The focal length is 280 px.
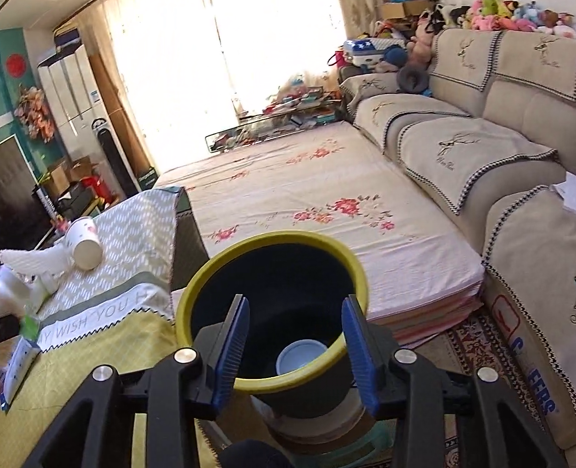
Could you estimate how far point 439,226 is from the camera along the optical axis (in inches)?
40.72

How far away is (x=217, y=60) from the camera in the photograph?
2.391 metres

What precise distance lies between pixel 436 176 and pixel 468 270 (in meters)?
0.410

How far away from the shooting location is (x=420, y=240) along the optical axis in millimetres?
1006

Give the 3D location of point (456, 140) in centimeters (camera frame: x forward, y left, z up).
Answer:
(95.9, -68.6, 38.3)

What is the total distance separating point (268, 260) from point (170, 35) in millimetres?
2930

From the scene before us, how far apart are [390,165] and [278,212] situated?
717 millimetres

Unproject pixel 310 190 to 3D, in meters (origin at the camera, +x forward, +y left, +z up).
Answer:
(1.541, -0.125, 0.242)

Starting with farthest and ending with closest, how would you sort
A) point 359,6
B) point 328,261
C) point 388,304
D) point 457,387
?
point 359,6 → point 388,304 → point 328,261 → point 457,387

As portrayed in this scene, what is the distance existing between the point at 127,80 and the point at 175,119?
75.5 centimetres

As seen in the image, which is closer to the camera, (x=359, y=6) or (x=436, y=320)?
(x=436, y=320)

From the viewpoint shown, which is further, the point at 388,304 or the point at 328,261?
the point at 388,304

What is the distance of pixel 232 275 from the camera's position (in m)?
0.420

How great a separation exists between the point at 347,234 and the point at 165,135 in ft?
8.236

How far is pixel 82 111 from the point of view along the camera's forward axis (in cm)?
201.2

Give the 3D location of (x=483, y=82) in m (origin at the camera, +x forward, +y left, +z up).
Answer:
(1.183, -1.146, 0.898)

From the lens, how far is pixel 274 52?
7.880 ft

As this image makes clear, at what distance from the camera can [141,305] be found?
0.962ft

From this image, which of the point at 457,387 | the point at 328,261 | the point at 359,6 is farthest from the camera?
the point at 359,6

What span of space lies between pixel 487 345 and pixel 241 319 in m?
1.069

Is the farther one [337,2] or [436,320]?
[337,2]

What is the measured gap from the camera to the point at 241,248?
41.7 cm

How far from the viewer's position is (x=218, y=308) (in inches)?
15.90
